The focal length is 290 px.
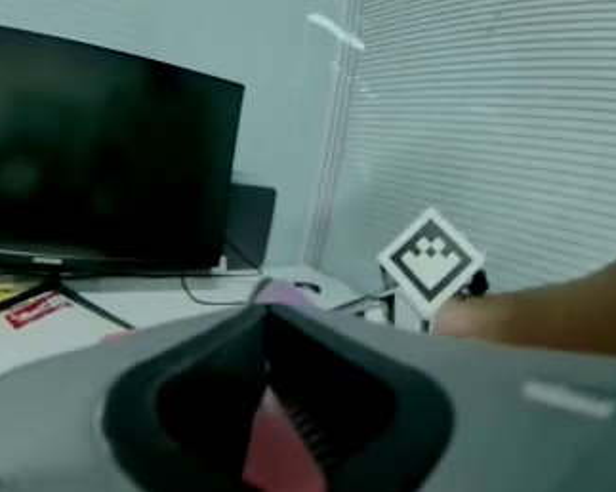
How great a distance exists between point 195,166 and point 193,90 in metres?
0.15

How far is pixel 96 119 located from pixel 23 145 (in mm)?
131

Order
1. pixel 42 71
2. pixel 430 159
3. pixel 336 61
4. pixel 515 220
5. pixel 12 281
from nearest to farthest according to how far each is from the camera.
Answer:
pixel 42 71 < pixel 12 281 < pixel 515 220 < pixel 430 159 < pixel 336 61

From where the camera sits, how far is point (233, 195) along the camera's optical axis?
742mm

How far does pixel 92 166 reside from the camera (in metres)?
0.39

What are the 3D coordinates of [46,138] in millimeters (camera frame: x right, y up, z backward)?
(-416, 150, -321)

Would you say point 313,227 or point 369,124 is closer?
point 369,124

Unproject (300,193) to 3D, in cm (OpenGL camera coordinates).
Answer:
(-2.4, 17.9, -98.9)

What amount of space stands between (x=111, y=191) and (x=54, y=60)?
9.83 inches

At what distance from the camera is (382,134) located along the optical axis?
875 mm

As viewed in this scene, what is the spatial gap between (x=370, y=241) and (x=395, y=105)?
1.429 feet

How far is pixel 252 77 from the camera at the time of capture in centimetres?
70.8

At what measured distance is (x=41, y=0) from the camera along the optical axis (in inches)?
11.43

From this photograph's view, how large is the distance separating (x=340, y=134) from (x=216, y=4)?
0.60m

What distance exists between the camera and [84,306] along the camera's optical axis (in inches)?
18.83

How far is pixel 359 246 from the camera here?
0.97 meters

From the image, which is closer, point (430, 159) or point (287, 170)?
point (430, 159)

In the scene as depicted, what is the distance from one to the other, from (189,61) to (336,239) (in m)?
0.74

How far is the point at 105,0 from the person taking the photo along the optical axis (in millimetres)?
381

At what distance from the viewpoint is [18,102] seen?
0.27 meters

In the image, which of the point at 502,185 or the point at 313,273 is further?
the point at 313,273

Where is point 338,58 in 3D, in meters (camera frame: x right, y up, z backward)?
(0.134, 0.662, -0.894)

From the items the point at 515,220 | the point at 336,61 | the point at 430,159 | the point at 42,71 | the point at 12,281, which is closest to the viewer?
the point at 42,71
